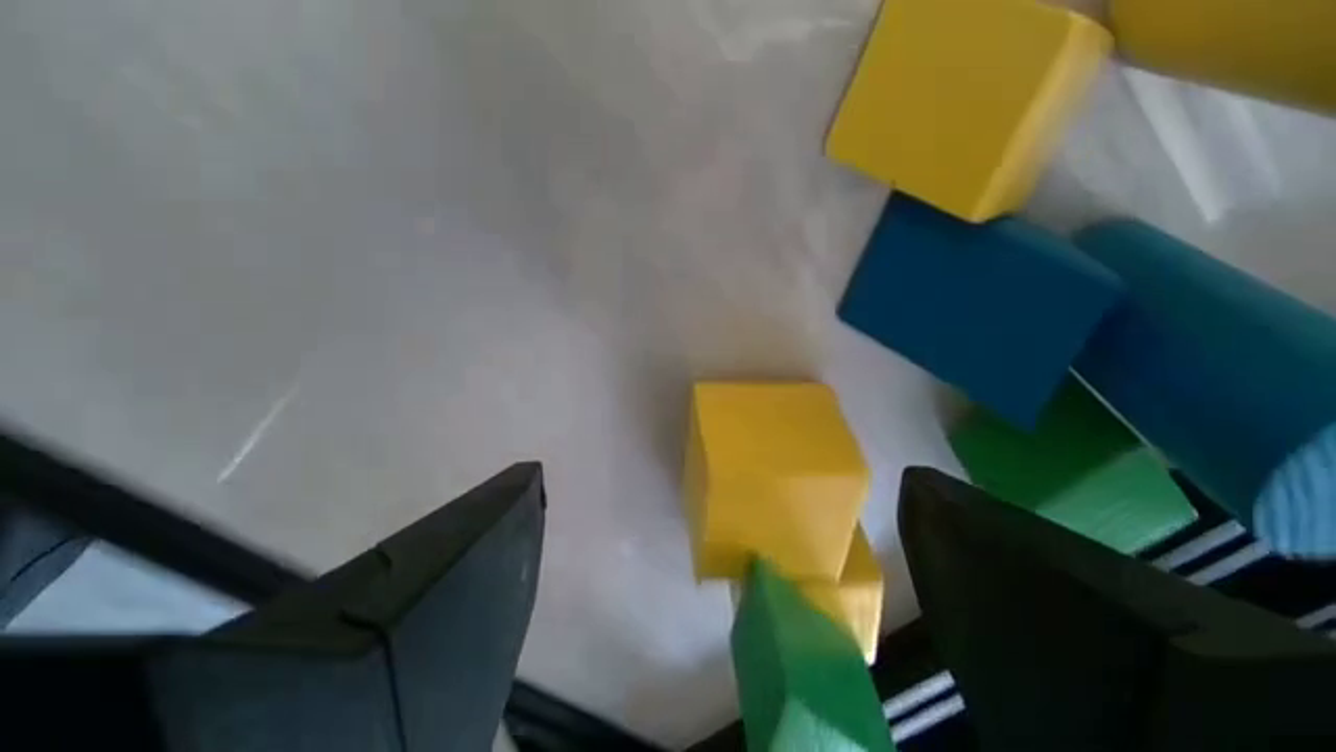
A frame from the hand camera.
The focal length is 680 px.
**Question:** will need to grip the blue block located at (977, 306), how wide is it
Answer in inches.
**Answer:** 1.6

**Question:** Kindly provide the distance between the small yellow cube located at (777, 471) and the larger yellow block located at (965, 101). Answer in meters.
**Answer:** 0.069

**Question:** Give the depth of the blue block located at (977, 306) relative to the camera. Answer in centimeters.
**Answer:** 12.2

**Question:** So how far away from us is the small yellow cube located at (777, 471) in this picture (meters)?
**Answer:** 0.122

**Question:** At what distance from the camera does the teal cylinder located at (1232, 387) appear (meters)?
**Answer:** 0.101

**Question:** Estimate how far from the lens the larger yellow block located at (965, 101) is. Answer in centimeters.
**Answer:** 10.8

